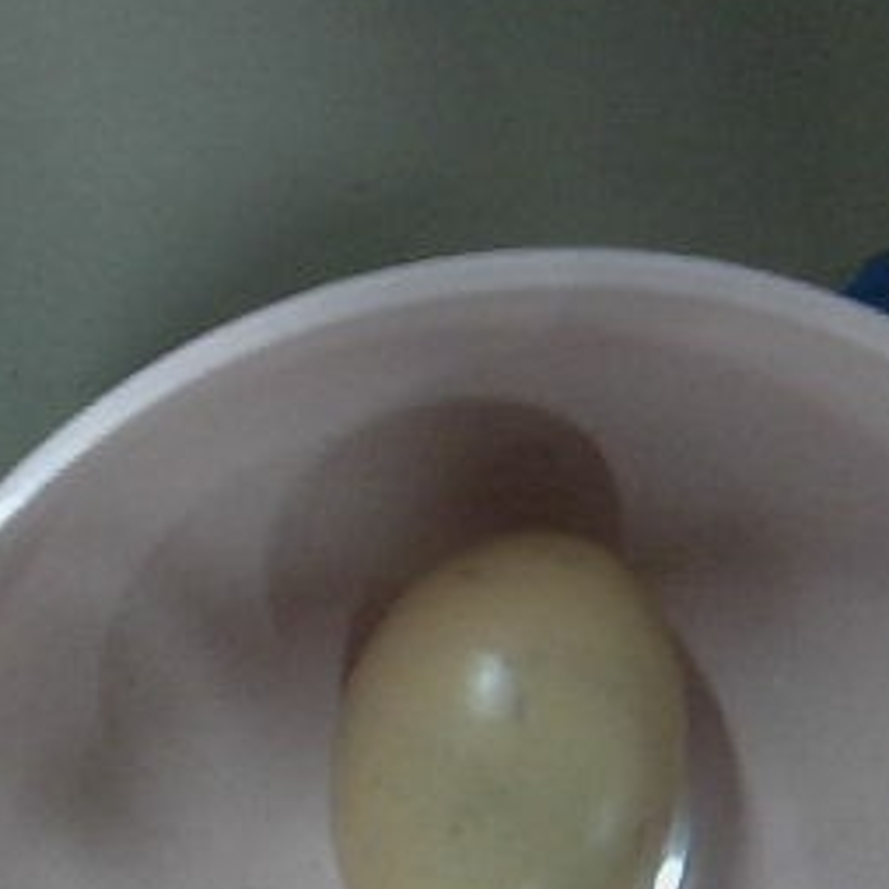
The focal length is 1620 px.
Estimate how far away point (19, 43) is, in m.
0.21
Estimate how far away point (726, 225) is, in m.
0.21
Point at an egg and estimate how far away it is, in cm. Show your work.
Pixel: (516, 729)
Endpoints: (334, 763), (684, 763)
Size in the image = 684 - 334 = 350 px
Physical size ≈ 4.2 cm
Distance = focal length × physical size / size in the image = 1620 × 4.2 / 350 = 19.4 cm
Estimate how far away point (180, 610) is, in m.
0.21
